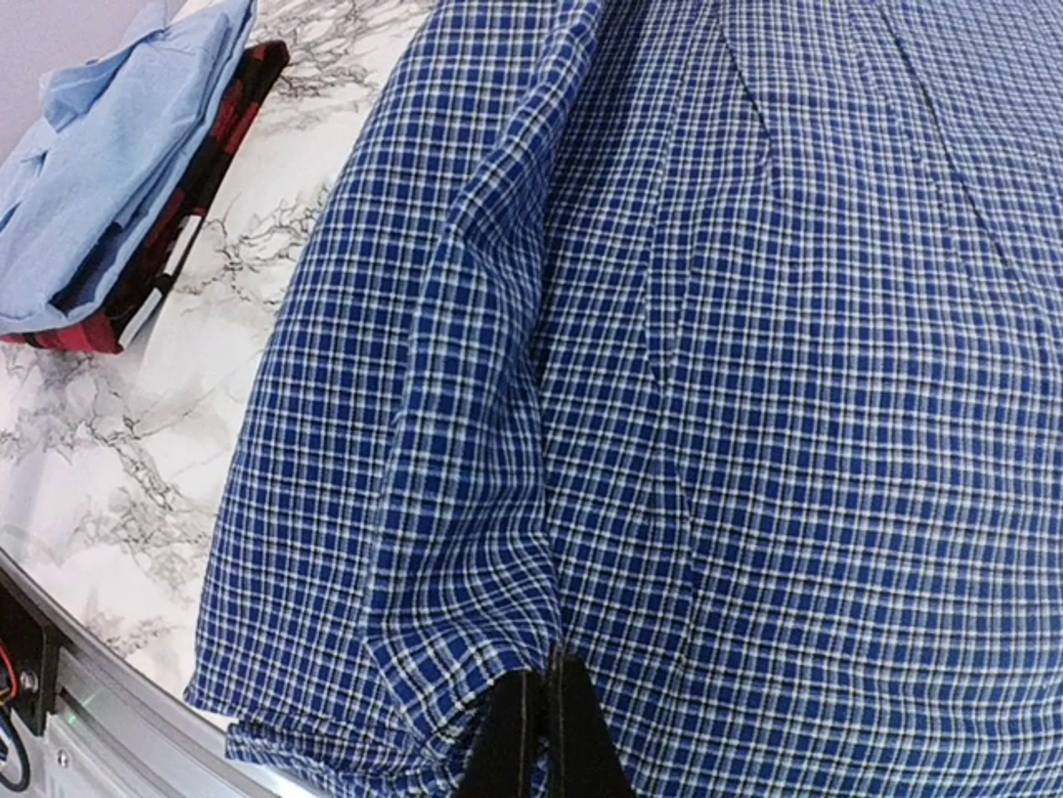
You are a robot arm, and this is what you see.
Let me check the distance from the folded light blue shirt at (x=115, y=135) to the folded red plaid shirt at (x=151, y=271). 84 millimetres
